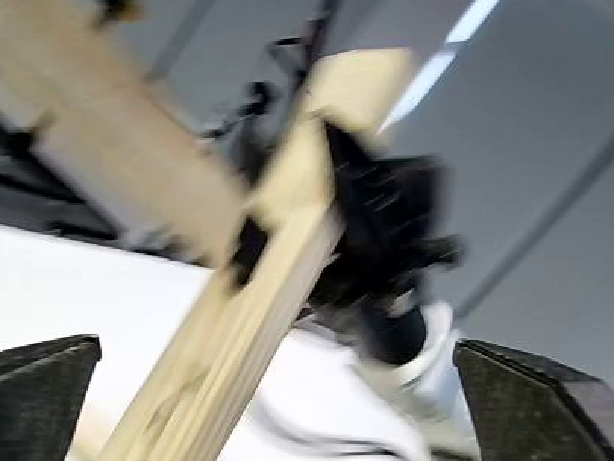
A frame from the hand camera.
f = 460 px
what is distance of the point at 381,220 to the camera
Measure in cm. 21.8 centimeters.
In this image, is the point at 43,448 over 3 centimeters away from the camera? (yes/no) Yes.
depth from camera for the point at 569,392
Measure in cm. 6.1 centimeters.
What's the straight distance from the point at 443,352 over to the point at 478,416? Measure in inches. 7.7 inches.
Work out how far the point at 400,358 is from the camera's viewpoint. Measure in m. 0.254 meters.
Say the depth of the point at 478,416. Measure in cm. 8.3 centimeters.
